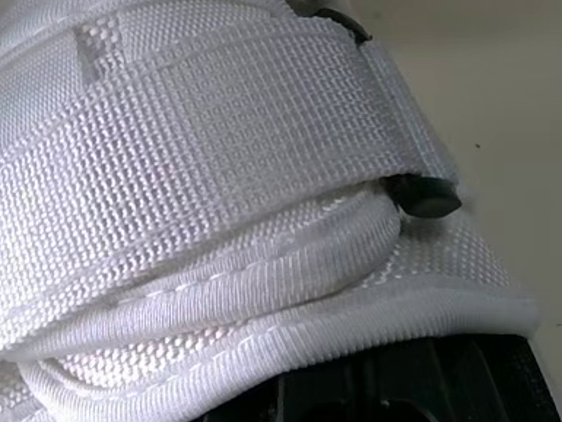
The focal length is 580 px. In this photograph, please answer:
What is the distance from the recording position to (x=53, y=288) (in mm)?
61

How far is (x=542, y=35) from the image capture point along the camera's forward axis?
0.13m

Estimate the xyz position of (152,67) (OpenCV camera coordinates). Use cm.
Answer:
(-1.4, -1.6, 6.2)

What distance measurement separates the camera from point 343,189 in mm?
62

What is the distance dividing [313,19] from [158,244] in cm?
3.3

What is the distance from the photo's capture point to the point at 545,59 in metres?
0.12

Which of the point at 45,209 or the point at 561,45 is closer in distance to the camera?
the point at 45,209

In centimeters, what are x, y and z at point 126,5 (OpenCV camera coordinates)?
(-1.9, -2.5, 6.8)

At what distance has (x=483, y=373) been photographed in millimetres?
63

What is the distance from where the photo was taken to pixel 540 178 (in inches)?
4.29

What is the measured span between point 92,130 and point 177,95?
0.01 metres

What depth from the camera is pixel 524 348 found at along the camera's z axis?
0.08m

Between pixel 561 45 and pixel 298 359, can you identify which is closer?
pixel 298 359

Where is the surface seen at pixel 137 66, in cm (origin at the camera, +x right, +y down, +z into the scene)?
(-1.6, -1.6, 6.2)

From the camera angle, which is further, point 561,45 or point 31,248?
point 561,45

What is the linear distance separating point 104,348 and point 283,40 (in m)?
0.04

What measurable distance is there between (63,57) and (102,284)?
0.092 feet

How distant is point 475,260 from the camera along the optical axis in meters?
0.07

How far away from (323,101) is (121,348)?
3.5 cm

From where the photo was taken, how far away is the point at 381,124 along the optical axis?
0.07m

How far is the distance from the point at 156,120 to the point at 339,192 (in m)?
0.02
